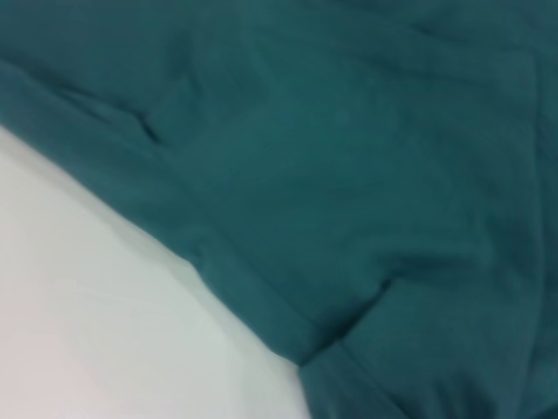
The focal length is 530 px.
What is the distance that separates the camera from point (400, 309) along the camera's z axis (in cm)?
21.4

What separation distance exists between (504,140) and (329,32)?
0.320 ft

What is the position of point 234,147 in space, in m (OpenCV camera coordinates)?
(-0.017, -0.029, 0.233)

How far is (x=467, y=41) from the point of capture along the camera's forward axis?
269 mm

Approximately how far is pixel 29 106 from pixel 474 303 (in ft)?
0.704

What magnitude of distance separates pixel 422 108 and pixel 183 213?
0.124m

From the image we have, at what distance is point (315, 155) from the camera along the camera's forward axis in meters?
0.238

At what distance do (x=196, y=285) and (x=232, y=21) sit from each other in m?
0.127

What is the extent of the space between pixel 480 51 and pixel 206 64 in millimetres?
136

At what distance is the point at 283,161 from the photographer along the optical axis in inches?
9.23

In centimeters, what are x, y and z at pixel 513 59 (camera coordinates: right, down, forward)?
(11.9, -7.5, 26.4)

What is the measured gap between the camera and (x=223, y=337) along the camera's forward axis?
0.726 ft

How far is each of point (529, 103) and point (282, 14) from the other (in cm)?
12.6

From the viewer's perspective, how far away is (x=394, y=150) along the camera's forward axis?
0.244 m

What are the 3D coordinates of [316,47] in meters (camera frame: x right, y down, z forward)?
(0.021, -0.079, 0.256)

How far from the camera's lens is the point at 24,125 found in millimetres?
246

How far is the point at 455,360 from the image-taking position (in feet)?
0.679

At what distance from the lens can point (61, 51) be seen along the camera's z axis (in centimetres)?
26.4
